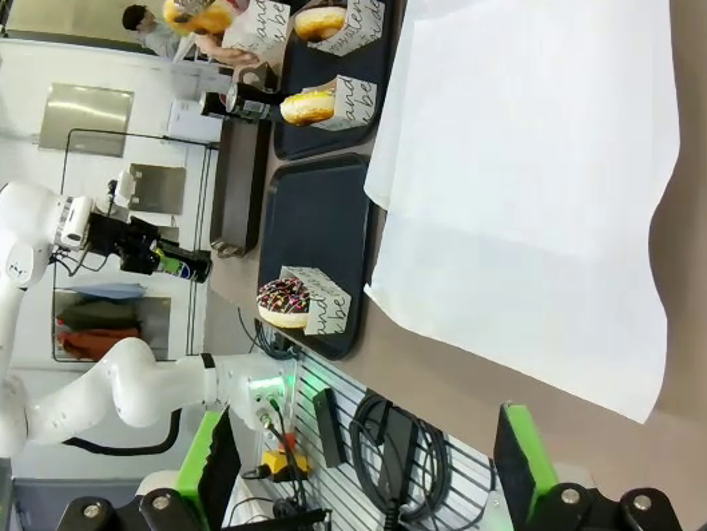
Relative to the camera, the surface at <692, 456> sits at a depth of 9.5 in.
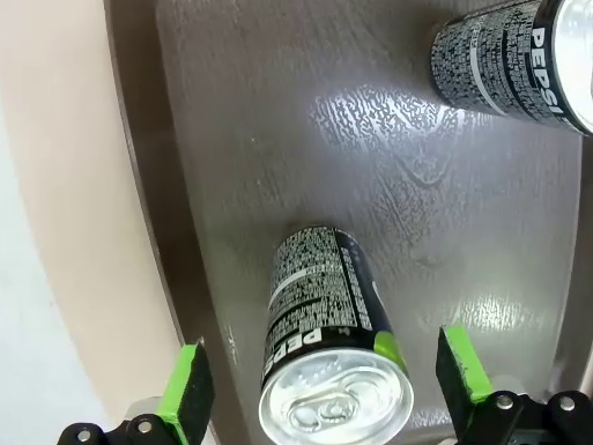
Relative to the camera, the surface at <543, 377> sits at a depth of 11.4 in.
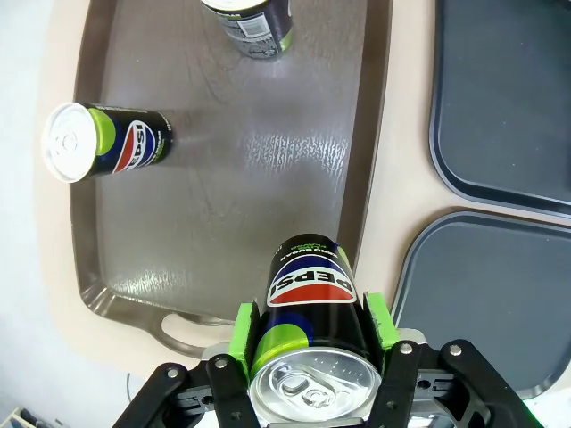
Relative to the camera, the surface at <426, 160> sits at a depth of 10.8 in.
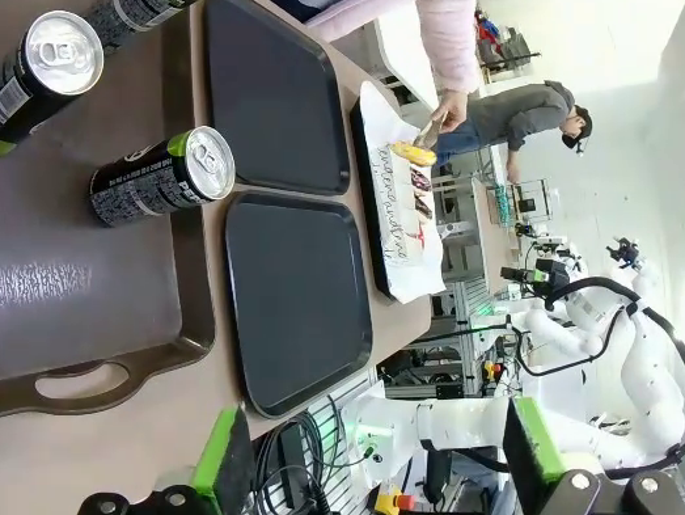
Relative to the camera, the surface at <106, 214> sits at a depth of 13.4 in.
